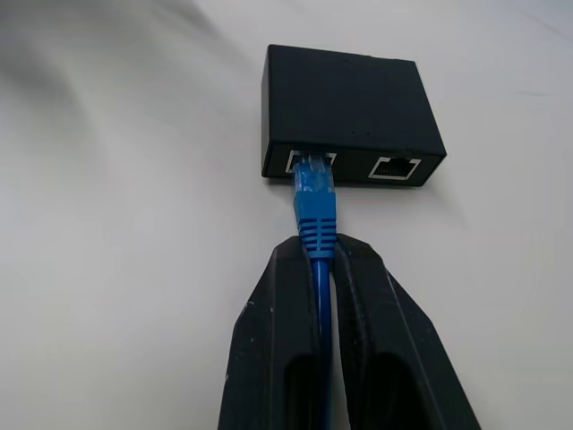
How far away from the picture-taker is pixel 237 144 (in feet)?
0.421

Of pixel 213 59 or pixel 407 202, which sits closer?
pixel 407 202

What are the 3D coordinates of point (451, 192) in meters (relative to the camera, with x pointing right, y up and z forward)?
(0.062, 0.008, 0.127)

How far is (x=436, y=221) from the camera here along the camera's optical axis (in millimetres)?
119

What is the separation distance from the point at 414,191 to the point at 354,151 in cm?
3.2

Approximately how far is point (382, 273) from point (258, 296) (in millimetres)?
26

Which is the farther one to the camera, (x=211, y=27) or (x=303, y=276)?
(x=211, y=27)

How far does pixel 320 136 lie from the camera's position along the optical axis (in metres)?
0.106

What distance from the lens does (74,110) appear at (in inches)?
5.18

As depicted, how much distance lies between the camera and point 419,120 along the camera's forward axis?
11.7cm

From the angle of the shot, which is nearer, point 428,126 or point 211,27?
point 428,126

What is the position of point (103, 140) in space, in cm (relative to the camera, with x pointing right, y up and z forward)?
(-6.4, 2.7, 12.5)

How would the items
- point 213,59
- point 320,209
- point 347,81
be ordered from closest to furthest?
point 320,209 < point 347,81 < point 213,59

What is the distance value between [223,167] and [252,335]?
7.2 cm

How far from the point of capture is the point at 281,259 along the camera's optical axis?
0.260 feet

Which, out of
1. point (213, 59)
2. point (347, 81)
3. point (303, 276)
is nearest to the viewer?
point (303, 276)

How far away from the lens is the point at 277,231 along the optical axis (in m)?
0.110

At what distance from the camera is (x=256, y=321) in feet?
0.213

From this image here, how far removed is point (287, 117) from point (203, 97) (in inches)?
1.97

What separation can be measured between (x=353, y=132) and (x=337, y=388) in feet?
0.239

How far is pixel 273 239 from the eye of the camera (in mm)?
109

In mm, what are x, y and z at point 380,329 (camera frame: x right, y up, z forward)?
(17, -20, 61)

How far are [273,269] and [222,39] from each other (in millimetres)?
133
